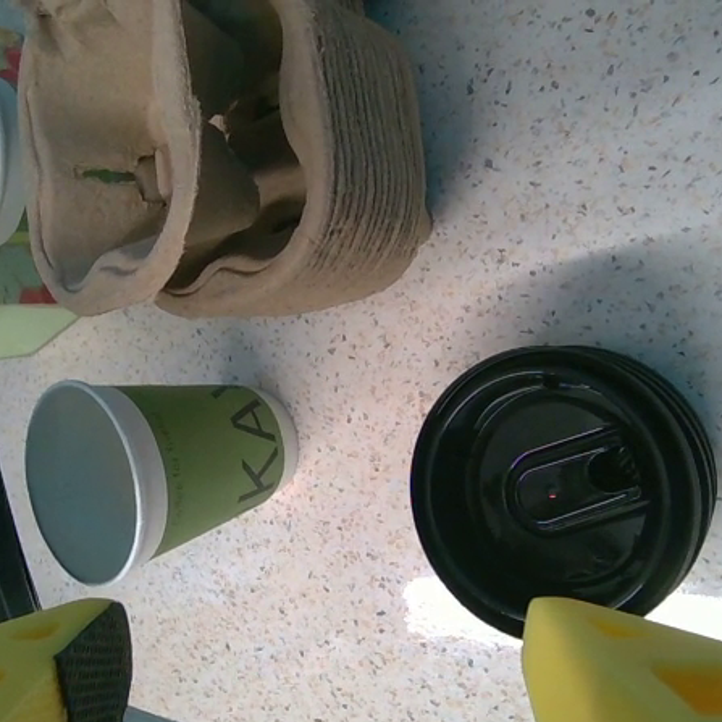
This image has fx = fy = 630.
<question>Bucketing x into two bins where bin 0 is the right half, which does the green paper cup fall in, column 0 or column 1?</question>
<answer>column 1</answer>
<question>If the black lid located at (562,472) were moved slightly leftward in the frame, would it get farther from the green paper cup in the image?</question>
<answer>no</answer>
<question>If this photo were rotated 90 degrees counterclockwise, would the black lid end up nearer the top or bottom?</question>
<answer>top</answer>
